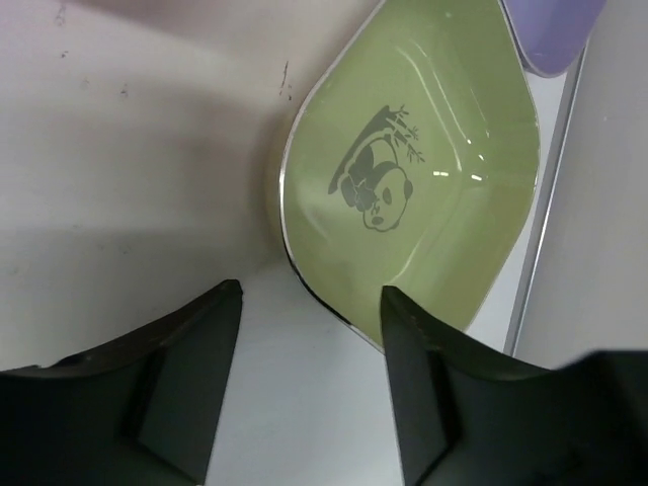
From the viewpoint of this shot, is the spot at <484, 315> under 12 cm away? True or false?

false

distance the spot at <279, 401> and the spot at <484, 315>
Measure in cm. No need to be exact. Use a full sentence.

As the crow flies, the spot at <279, 401> to the spot at <484, 315> is 17 cm.

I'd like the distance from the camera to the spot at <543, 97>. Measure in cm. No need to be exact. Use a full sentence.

The spot at <543, 97> has a depth from the camera of 27 cm.

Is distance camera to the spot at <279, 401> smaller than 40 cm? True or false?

true

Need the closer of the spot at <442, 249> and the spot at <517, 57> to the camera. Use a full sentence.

The nearer to the camera, of the spot at <442, 249> and the spot at <517, 57>, is the spot at <517, 57>.

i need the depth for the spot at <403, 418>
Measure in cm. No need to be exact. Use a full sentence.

The depth of the spot at <403, 418> is 10 cm.

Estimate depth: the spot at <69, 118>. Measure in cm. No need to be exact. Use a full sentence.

The estimated depth of the spot at <69, 118> from the camera is 11 cm.

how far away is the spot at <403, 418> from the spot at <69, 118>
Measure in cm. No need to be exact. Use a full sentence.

distance from the spot at <69, 118> to the spot at <403, 418> is roughly 12 cm

